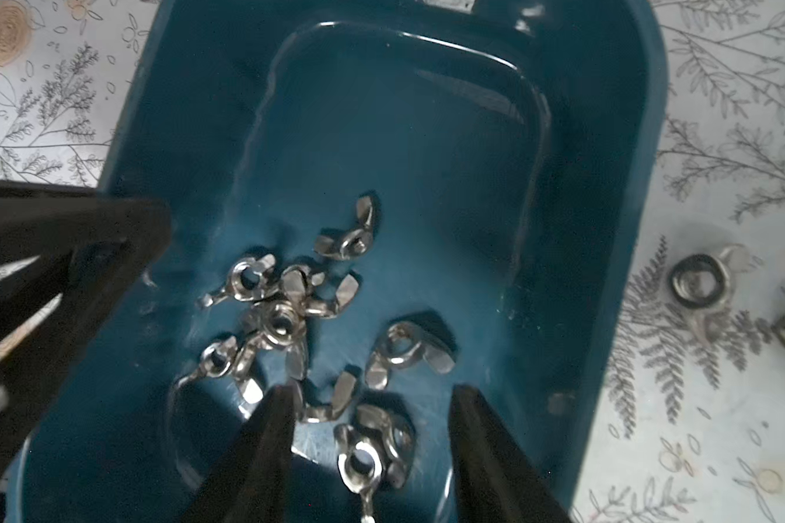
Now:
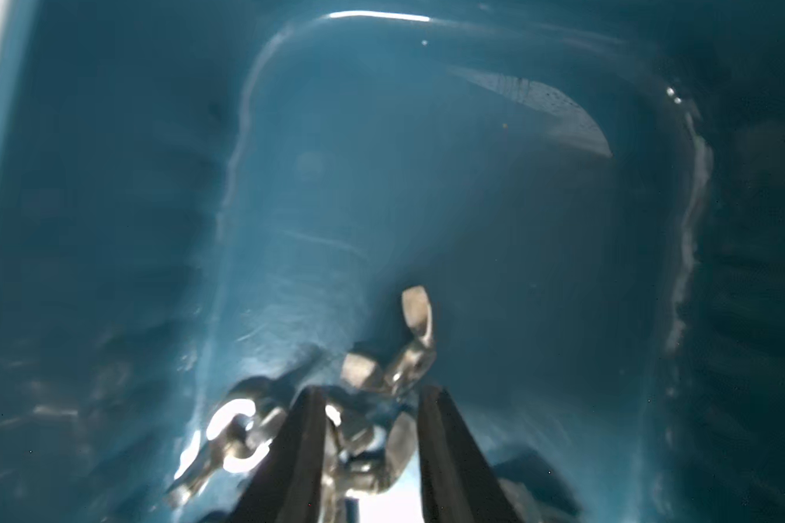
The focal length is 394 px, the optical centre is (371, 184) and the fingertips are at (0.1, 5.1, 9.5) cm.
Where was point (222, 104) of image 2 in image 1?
[258, 72]
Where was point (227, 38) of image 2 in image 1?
[265, 30]
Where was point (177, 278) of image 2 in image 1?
[217, 175]
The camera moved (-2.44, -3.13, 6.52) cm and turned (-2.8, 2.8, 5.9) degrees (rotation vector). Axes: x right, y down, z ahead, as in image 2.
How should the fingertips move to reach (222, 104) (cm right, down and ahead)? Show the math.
In image 1: (258, 72)
Lens distortion: small, but non-square pixels can throw off triangulation
Depth by eye ~ 11.9 cm
Right of the camera = (x - centre x) * depth / focal length = (222 - 371) * 11.9 / 394 = -4.5 cm
Down from the camera = (y - centre y) * depth / focal length = (104 - 184) * 11.9 / 394 = -2.4 cm
From the fingertips = (right, down, depth) - fingertips = (-4.5, -2.4, 11.9) - (0.1, 5.1, 9.5) = (-4.6, -7.5, 2.4) cm
If I closed now, would that point be between the fingertips? no
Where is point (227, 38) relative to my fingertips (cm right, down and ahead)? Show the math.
In image 1: (265, 30)
Lens distortion: small, but non-square pixels can throw off triangulation
Depth by eye ~ 11.4 cm
Right of the camera ~ -4.2 cm
Down from the camera ~ -4.0 cm
From the fingertips = (right, down, depth) - fingertips = (-4.2, -4.0, 11.4) - (0.1, 5.1, 9.5) = (-4.3, -9.1, 1.9) cm
If I closed now, would that point be between the fingertips? no
